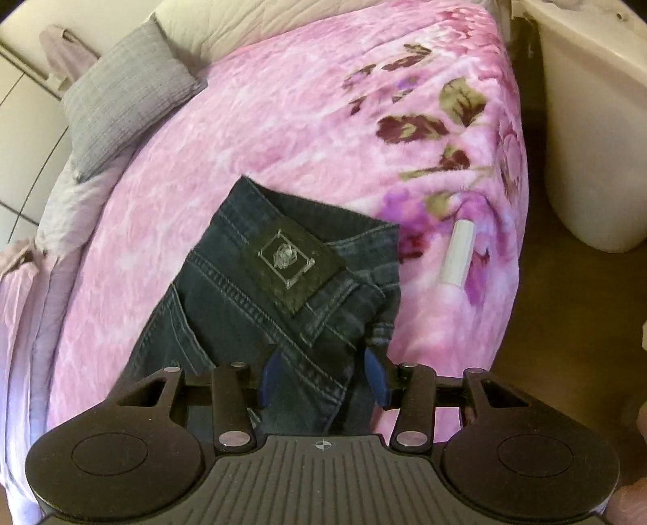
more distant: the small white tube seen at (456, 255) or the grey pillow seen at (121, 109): grey pillow
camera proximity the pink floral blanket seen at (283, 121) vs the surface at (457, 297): surface at (457, 297)
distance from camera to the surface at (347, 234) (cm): 23
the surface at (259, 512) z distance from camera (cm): 4
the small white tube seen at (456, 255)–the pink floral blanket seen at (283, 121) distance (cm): 29
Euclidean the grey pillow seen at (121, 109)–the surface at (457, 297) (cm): 85
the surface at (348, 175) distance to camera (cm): 27
